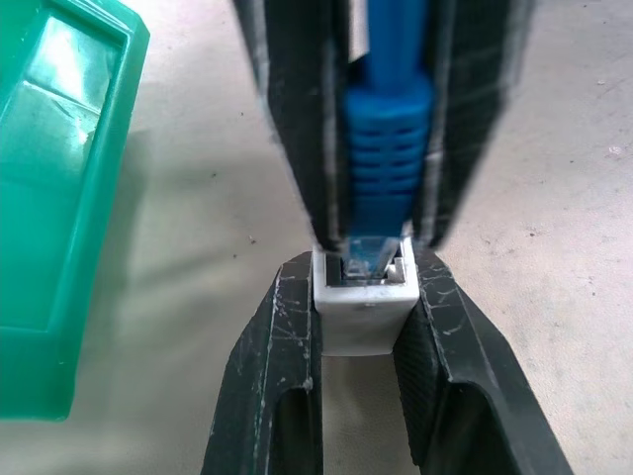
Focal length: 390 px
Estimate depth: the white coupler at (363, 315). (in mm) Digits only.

74

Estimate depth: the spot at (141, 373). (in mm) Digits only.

97

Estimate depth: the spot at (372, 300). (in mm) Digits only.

70

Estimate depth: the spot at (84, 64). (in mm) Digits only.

120

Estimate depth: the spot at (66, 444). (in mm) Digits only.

89

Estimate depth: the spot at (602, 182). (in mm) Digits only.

111

